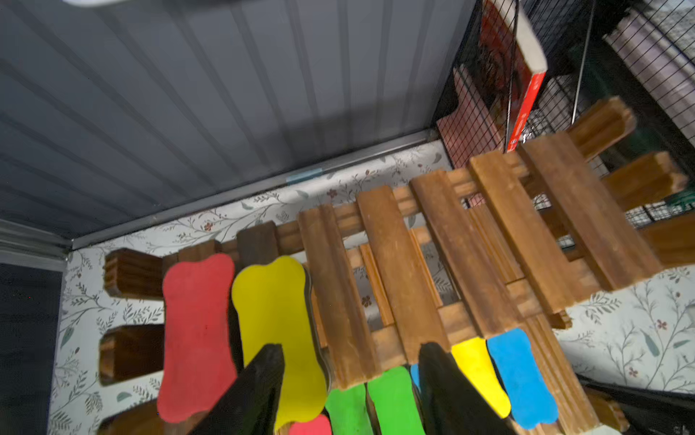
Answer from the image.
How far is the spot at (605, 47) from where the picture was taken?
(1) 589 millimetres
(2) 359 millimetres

2

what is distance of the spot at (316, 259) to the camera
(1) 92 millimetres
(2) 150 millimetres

2

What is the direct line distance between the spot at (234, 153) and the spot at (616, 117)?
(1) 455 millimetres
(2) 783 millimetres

1

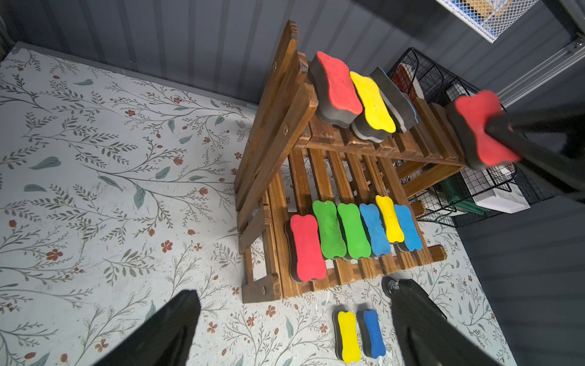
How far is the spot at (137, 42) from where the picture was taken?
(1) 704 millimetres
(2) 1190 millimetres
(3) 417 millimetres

3

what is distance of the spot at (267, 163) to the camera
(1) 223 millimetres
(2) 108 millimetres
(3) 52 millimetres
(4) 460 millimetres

1

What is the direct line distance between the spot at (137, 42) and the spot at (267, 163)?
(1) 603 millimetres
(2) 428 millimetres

2

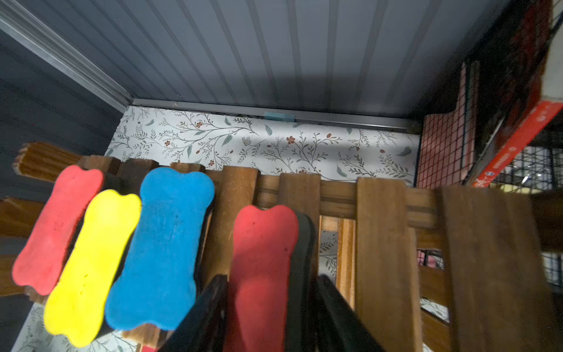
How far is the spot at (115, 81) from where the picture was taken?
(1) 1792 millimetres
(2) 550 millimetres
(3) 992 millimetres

2

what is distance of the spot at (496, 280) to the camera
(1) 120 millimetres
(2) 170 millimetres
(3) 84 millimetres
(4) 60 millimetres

3

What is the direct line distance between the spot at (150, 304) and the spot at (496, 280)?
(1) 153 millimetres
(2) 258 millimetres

1

